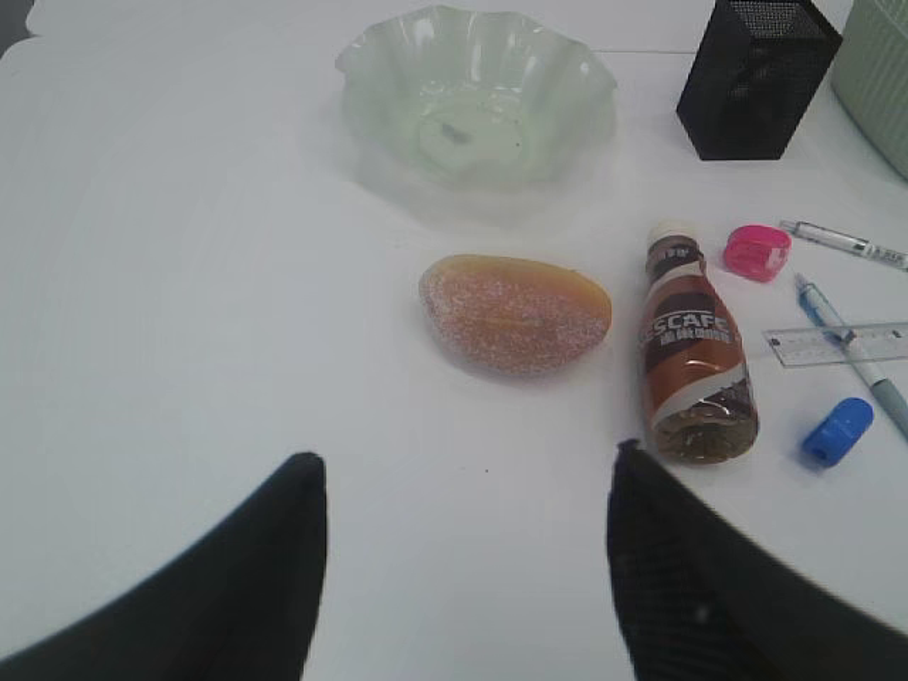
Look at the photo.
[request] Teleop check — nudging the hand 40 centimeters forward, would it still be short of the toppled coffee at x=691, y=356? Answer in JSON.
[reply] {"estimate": false}
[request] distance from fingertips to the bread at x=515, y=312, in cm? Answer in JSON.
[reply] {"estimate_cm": 27.2}
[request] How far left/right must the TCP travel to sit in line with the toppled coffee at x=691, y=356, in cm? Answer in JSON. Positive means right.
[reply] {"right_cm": 12.6}
